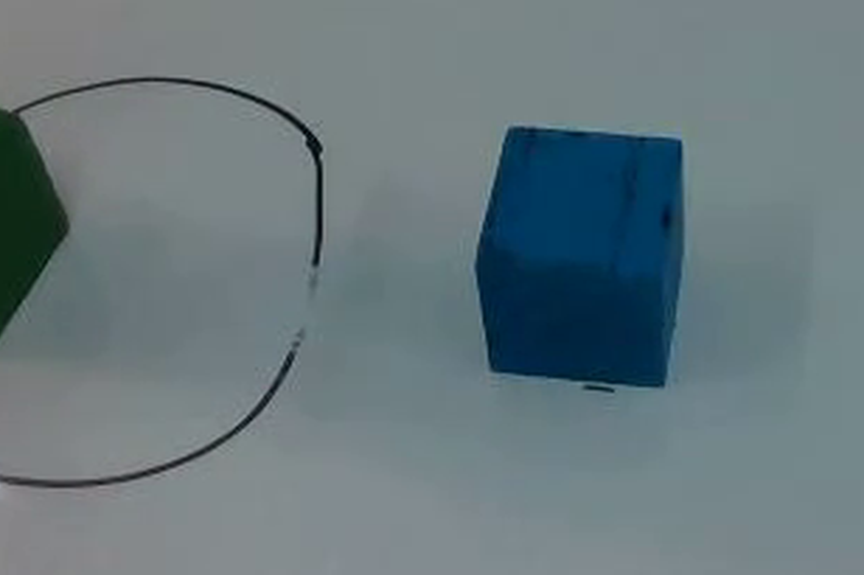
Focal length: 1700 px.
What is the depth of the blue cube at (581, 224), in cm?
46.4
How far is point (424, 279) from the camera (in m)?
0.50
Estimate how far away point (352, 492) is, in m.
0.45
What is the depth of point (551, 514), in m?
0.45
